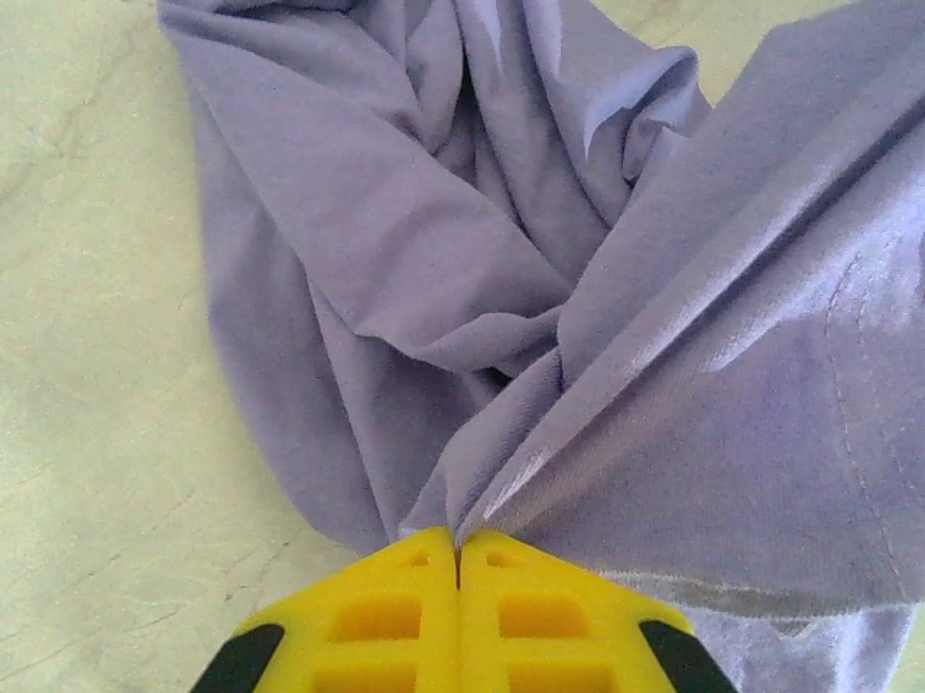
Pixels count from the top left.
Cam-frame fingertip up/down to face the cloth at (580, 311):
Up
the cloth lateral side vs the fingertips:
Right
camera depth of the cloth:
111 millimetres
